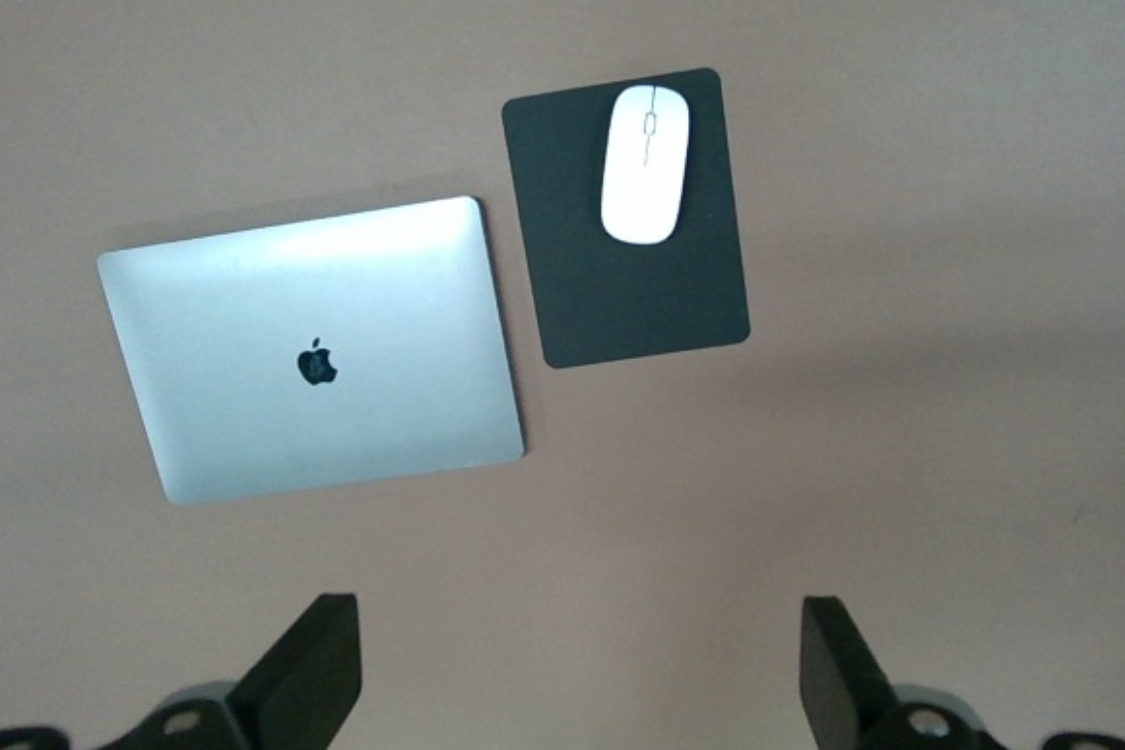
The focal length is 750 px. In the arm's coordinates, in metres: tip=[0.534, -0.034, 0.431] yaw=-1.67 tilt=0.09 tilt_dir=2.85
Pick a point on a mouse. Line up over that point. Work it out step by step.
Mouse: pixel (648, 130)
Spot straight below the gripper: (623, 333)
Gap right in the image ~ 0.022 m
Gap up in the image ~ 0.152 m
Image right, in the arm's axes = (cos(yaw), sin(yaw)) = (cos(-1.67), sin(-1.67)) = (-0.099, -0.995)
Image up, in the arm's axes = (-sin(yaw), cos(yaw)) = (0.995, -0.099)
Move = gap right * image right + gap up * image up = 0.022 * (-0.099, -0.995) + 0.152 * (0.995, -0.099) = (0.149, -0.037) m
Goal = tip + move = (0.534, -0.034) + (0.149, -0.037) = (0.683, -0.071) m
Distance to move = sqrt(0.149**2 + (-0.037)**2) = 0.154 m
Lined up before moving (within 0.02 m)? 0.154 >= 0.02, so no
